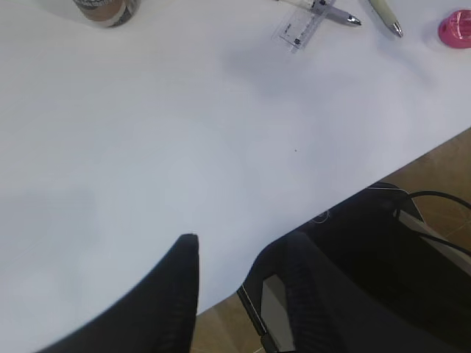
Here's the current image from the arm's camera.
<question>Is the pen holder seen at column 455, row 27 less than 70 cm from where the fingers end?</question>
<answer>Yes.</answer>
